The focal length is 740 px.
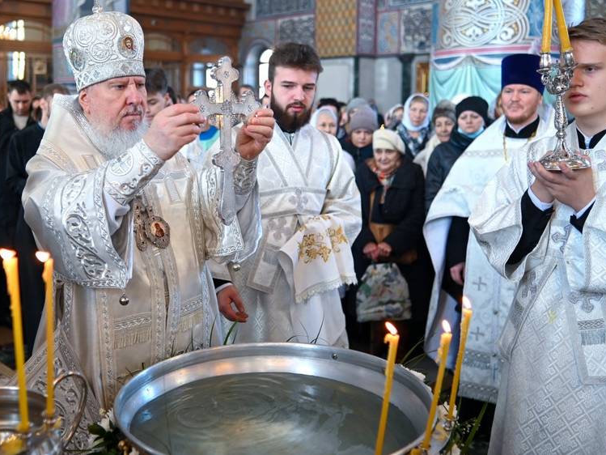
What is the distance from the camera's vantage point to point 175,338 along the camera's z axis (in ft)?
6.64

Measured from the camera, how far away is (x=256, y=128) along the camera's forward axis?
1.83m

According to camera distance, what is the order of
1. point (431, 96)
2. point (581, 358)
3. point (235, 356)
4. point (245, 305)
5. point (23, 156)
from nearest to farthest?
1. point (235, 356)
2. point (581, 358)
3. point (245, 305)
4. point (23, 156)
5. point (431, 96)

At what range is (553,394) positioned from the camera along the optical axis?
2178 mm

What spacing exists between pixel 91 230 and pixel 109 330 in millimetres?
356

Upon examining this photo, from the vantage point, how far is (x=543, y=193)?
2131 millimetres

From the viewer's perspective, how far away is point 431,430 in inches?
43.7

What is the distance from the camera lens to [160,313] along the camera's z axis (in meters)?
1.99

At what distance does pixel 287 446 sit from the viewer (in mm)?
1258

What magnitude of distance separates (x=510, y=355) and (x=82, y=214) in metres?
1.39

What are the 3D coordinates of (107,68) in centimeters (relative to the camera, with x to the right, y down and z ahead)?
(-53, -43, 198)

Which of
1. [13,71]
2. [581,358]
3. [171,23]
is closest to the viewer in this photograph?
[581,358]

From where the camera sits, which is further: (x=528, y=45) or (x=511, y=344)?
(x=528, y=45)

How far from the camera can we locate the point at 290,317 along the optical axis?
3.22 metres

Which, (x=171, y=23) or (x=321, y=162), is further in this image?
(x=171, y=23)

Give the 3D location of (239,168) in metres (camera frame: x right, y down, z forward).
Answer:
(-0.17, -0.16, 2.00)

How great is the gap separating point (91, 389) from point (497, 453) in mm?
1304

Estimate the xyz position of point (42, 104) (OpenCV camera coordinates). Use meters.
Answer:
(-1.78, -0.84, 4.95)

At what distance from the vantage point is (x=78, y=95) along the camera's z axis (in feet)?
6.81

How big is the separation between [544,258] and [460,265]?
1669 millimetres

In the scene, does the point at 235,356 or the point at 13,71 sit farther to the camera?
the point at 13,71

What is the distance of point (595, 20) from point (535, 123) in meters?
1.69

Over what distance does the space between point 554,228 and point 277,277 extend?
1321mm
